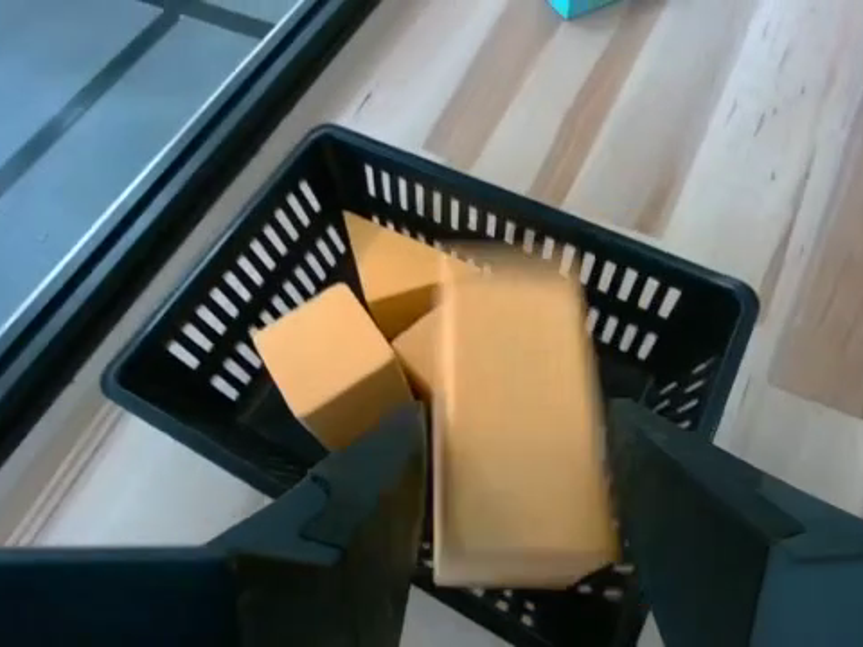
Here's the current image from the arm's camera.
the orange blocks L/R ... Left.
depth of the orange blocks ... 6.0 in.
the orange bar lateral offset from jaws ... Left 0.1 in.
